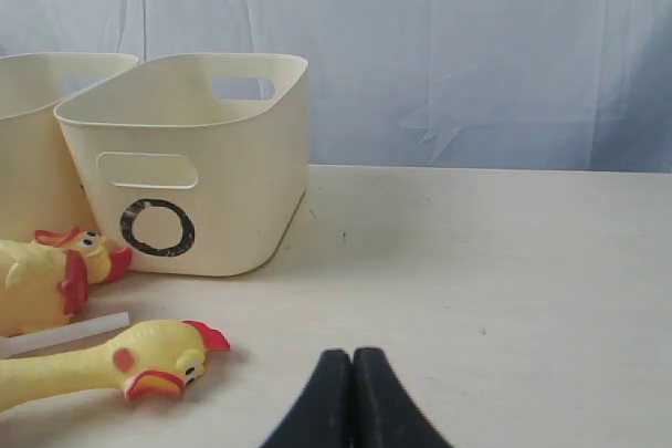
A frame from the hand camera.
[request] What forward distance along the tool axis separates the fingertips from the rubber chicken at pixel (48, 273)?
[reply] 0.280 meters.
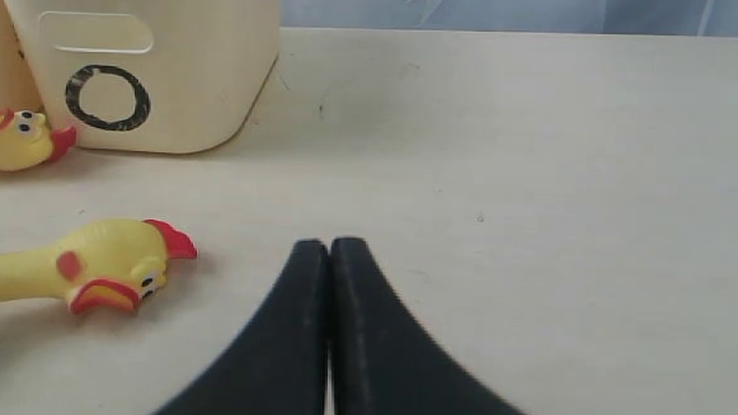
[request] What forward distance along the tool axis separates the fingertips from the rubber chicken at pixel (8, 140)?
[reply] 0.315 meters.
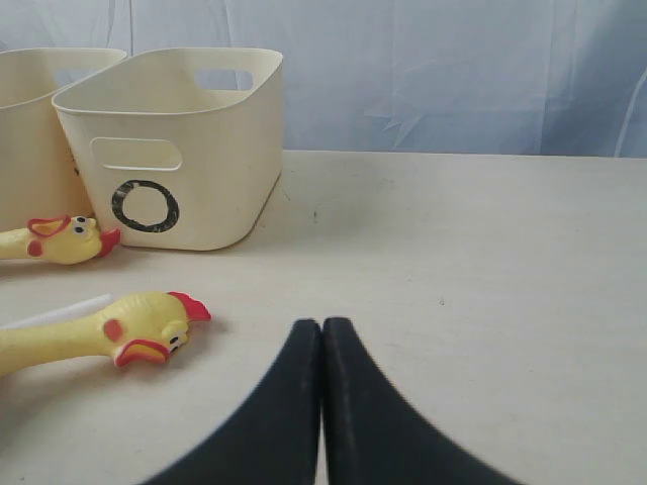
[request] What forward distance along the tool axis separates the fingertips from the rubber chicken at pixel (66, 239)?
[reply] 0.315 meters.
